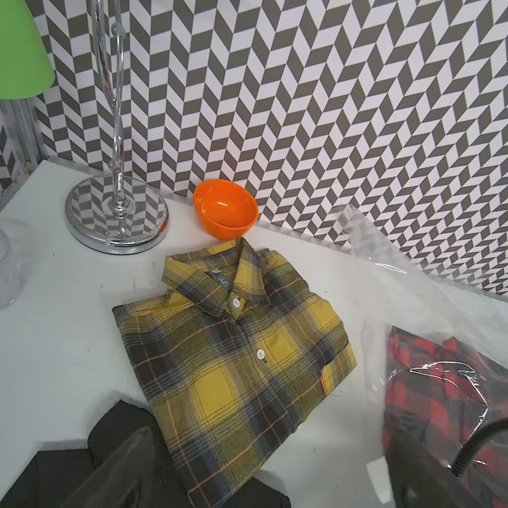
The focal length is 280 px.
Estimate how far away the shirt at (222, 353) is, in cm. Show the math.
Physical size ≈ 28.2 cm
Opposite edges: (156, 417), (301, 278)
Size in pixels = √((301 − 156)² + (417 − 278)²) = 201 px
Depth = focal length × physical size ÷ size in pixels = 280 × 28.2 ÷ 201 = 39.3 cm
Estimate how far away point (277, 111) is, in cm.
42.2
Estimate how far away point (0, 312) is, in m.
0.336
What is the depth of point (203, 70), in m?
0.385
